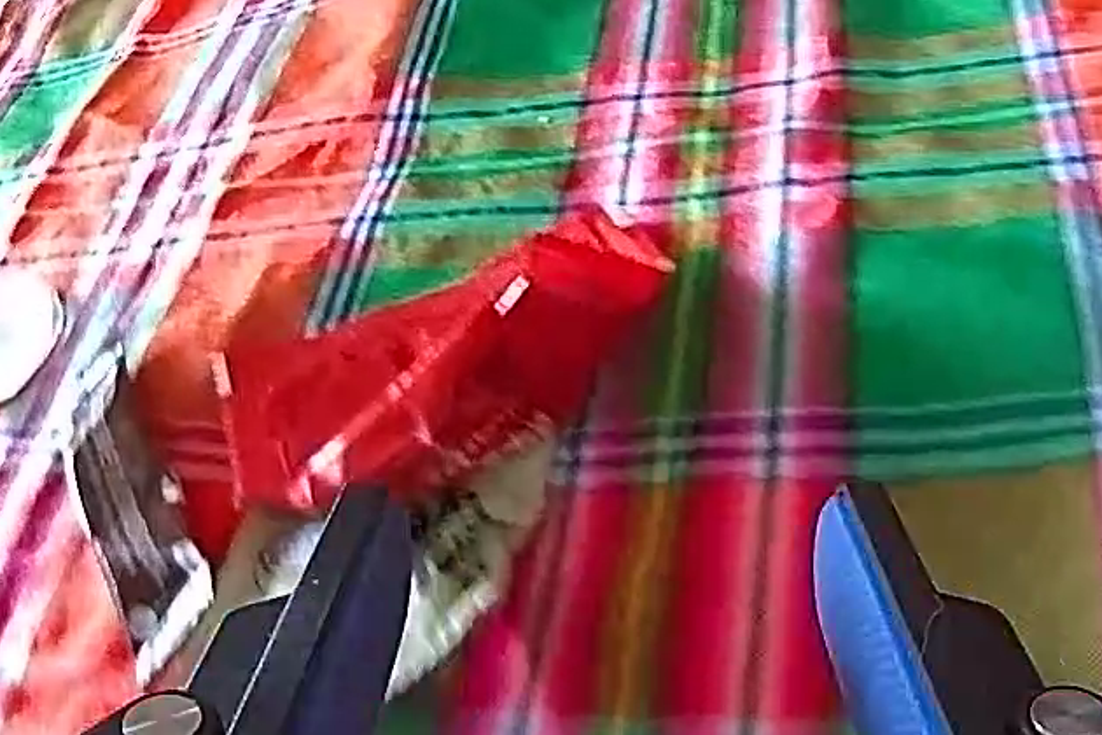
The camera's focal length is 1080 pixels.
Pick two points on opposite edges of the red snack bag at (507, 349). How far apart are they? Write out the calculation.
Physical span ≈ 8.9 cm
Edges: (233, 458), (658, 290)
Apparent span = √((658 - 233)² + (458 - 290)²) = 457 px
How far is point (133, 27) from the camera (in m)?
0.360
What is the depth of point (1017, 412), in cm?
17.8
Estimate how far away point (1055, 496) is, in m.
0.165
